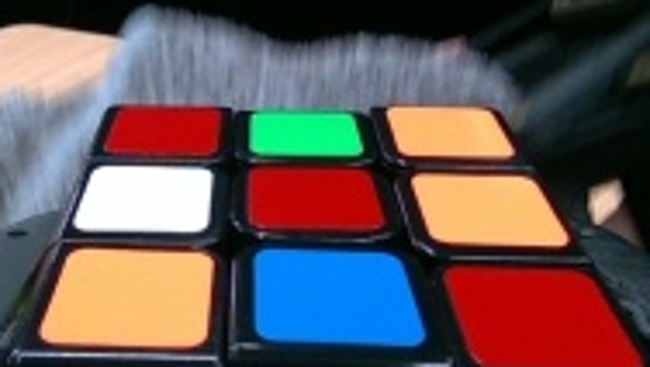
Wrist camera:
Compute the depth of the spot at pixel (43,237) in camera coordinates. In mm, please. approximately 92 millimeters
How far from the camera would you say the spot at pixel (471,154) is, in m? approximately 0.100 meters
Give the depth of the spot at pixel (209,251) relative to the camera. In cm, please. approximately 7.9 centimeters
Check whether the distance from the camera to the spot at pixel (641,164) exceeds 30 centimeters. no
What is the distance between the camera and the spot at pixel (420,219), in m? approximately 0.086 meters
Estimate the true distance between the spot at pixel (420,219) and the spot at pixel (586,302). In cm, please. approximately 1.9 centimeters
